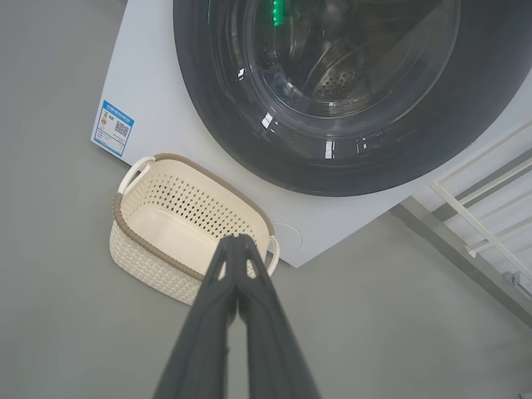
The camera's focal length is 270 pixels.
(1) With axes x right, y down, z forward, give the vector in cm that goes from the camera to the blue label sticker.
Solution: -25.9, -14.0, 54.7
